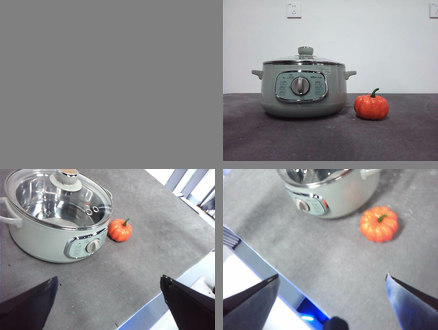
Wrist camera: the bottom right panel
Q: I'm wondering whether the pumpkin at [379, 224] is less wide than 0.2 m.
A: Yes.
